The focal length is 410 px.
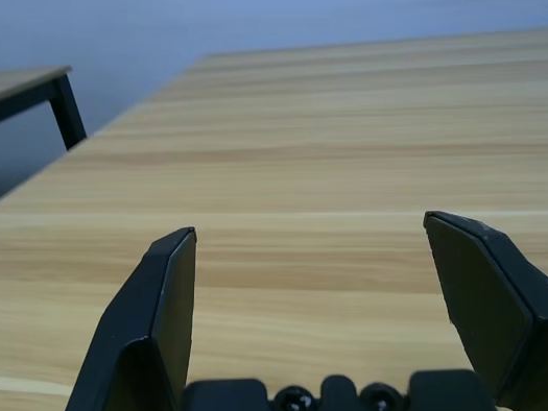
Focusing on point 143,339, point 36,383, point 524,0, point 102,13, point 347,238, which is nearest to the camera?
point 143,339

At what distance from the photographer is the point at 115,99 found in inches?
34.28

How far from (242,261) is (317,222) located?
0.065 metres

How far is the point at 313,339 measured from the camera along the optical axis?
198mm

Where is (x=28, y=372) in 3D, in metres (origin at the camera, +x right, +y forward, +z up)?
(-0.115, 0.186, -0.078)

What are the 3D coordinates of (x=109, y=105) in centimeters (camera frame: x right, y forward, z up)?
(-35.6, 88.2, 21.6)

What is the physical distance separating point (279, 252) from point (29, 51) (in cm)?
88.0

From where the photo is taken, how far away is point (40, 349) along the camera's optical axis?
0.651 ft

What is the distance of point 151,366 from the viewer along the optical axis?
0.268 feet

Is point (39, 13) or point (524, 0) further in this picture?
point (39, 13)

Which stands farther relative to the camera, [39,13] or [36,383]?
[39,13]

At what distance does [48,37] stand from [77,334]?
841 mm

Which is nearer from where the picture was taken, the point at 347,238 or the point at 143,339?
the point at 143,339

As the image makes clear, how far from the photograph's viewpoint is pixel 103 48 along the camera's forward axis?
822 millimetres

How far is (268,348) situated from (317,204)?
140mm

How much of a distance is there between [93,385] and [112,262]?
206 mm

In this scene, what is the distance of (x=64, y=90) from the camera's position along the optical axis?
0.791 meters

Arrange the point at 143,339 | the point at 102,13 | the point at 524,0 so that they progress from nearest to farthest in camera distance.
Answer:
1. the point at 143,339
2. the point at 524,0
3. the point at 102,13

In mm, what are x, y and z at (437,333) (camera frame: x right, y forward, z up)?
(77, 194, -60)

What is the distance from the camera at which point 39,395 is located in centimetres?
17.4

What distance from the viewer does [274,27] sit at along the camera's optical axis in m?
0.716

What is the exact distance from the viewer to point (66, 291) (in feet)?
0.787

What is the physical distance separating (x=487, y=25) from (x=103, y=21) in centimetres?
67.9
